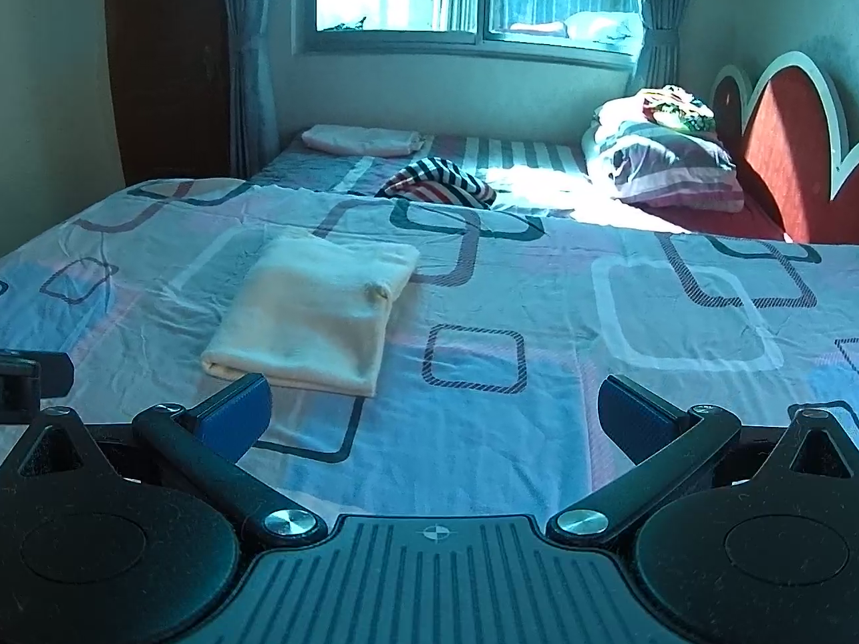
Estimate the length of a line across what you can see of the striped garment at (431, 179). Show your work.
Real size ≈ 28.2 cm
Opposite edges: (393, 175), (490, 187)
Apparent size = √((490 - 393)² + (187 - 175)²) = 98 px
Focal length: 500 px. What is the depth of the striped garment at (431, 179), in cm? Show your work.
Distance from the camera = focal length · real size / apparent size = 500 · 28.2 / 98 = 143.9 cm
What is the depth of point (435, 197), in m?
1.30
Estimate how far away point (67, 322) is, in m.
0.51
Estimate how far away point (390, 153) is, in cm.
204.5
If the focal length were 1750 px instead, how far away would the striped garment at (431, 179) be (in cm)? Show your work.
Distance from the camera = focal length · real size / apparent size = 1750 · 28.2 / 98 = 503.6 cm
